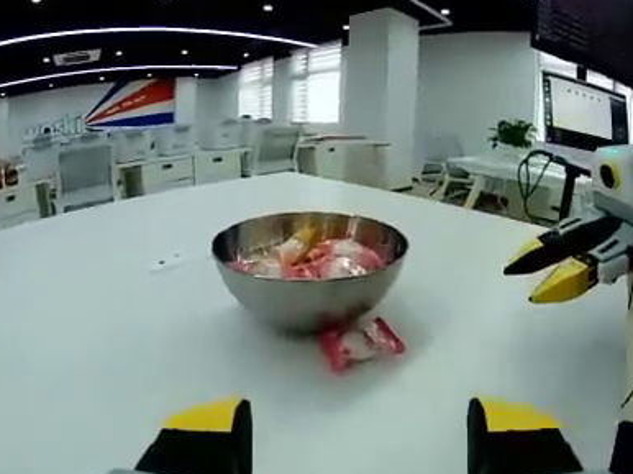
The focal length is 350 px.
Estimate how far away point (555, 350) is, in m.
0.313
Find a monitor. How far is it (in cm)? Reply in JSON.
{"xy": [596, 22], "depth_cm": 64.4}
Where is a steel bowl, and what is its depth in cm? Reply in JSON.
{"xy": [296, 305], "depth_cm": 27.5}
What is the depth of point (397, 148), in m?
4.405
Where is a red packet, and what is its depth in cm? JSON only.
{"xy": [346, 346], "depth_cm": 29.9}
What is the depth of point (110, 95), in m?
5.445
